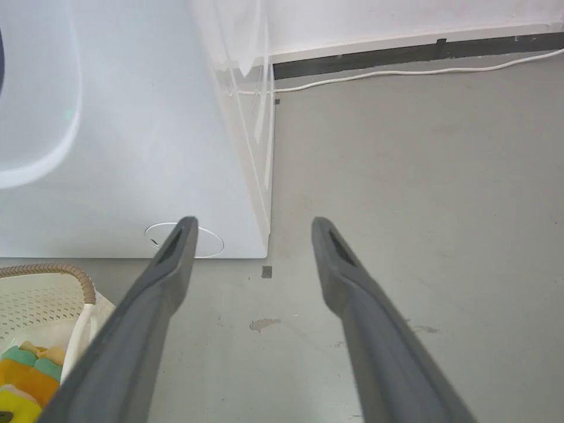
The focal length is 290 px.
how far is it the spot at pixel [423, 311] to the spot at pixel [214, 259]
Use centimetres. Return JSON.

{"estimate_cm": 32.0}

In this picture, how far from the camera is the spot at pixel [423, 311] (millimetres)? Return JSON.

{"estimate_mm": 417}

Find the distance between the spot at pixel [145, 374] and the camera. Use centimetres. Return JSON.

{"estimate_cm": 6.0}

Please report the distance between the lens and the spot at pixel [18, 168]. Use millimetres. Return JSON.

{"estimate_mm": 296}

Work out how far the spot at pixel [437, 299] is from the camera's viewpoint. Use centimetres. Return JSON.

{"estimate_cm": 42.4}

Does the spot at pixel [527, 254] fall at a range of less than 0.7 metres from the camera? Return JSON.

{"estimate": true}

